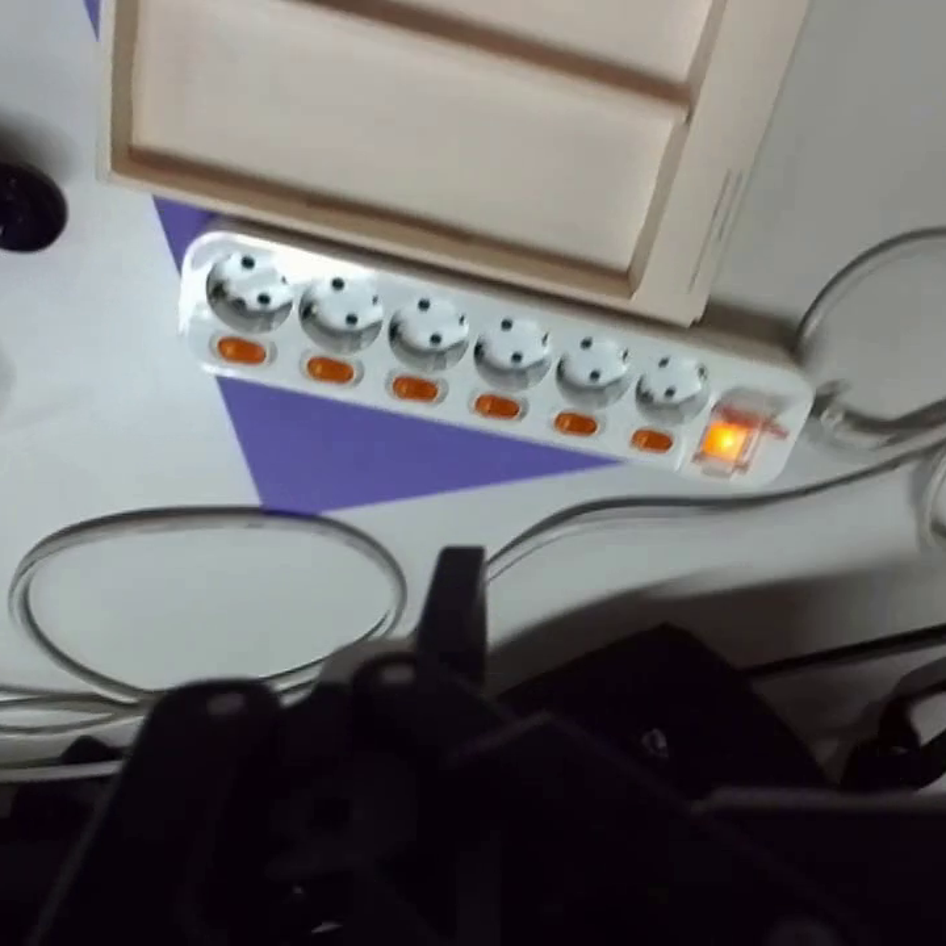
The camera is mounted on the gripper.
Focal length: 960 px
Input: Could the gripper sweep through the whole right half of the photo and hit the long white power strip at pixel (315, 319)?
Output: no
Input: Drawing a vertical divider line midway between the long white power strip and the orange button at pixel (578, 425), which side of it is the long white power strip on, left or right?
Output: left
